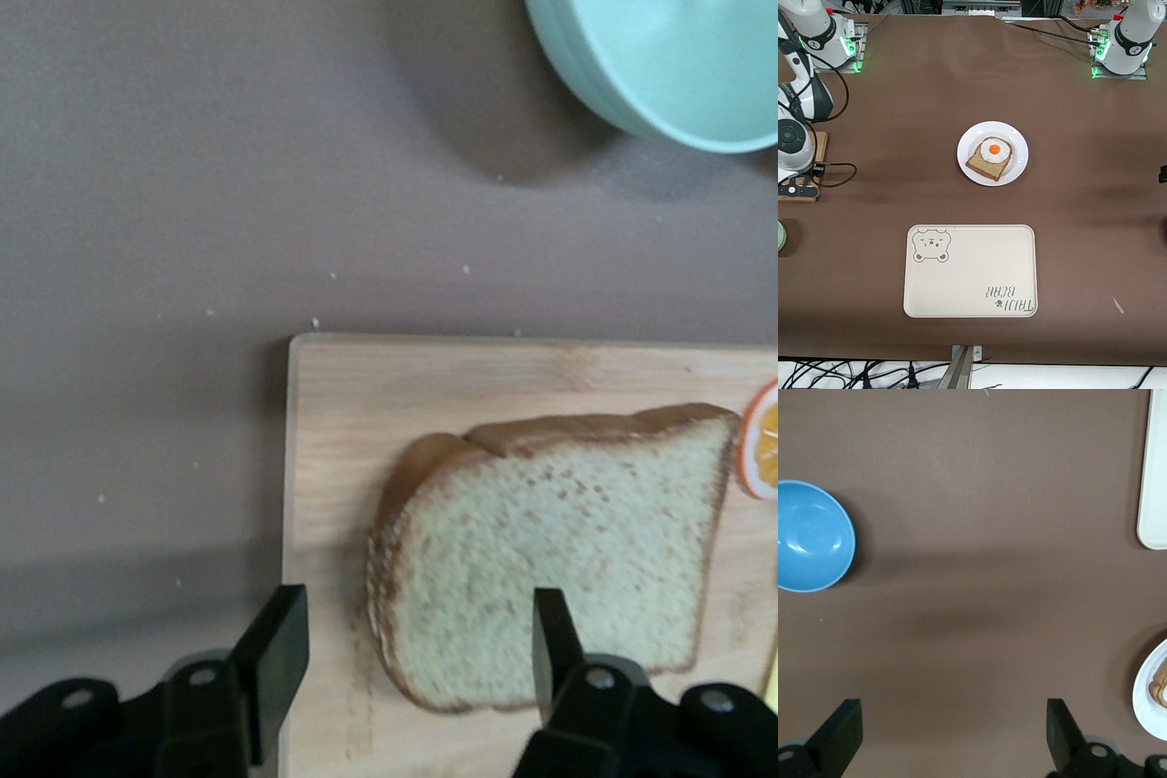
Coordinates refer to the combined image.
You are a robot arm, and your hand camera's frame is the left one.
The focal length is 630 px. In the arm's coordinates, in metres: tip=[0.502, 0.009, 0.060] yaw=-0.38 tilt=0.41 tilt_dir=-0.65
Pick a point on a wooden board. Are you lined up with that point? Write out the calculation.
Wooden board: pixel (429, 389)
Where the gripper would land: (381, 552)
Offset right in the image ~ 0.023 m
Offset up in the image ~ 0.049 m
Image right, in the arm's axes = (cos(yaw), sin(yaw)) = (cos(-0.38), sin(-0.38)) = (0.929, -0.371)
Image up, in the arm's axes = (-sin(yaw), cos(yaw)) = (0.371, 0.929)
Move = offset right * image right + offset up * image up = 0.023 * (0.929, -0.371) + 0.049 * (0.371, 0.929) = (0.040, 0.037) m
Goal = tip + move = (0.502, 0.009) + (0.040, 0.037) = (0.542, 0.046) m
Distance to move = sqrt(0.040**2 + 0.037**2) = 0.054 m
Lined up (within 0.02 m)? 0.054 >= 0.02, so no
